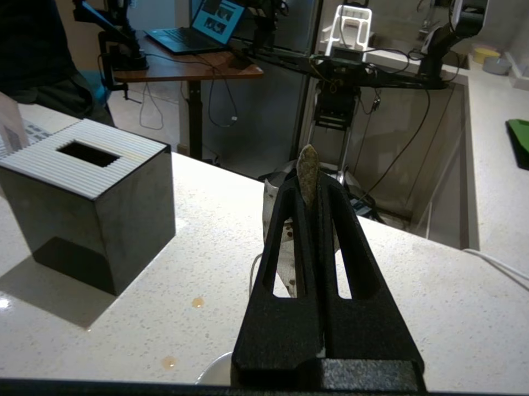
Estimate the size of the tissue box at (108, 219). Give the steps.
Physical size ≈ 20.5 cm
Endpoints: (67, 128), (135, 276)
Size in the image = √((135 − 67)² + (276 − 128)²) = 163 px
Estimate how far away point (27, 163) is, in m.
0.383
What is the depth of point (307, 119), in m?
1.655
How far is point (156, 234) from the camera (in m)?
0.481
